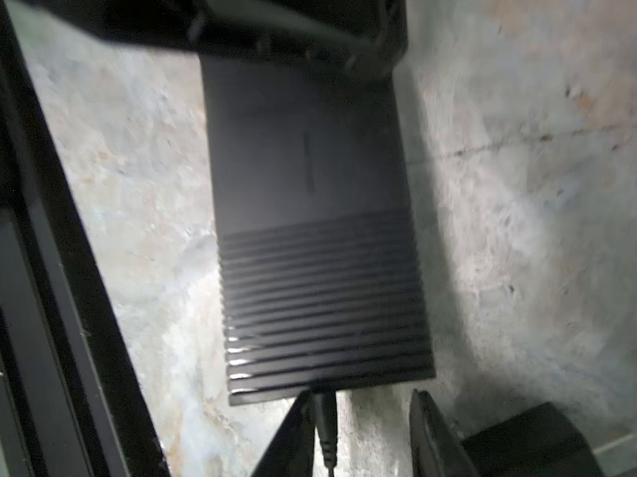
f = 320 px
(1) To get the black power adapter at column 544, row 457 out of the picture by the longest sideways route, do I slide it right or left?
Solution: left
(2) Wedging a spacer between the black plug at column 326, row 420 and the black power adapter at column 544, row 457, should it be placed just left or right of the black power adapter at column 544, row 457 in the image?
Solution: left
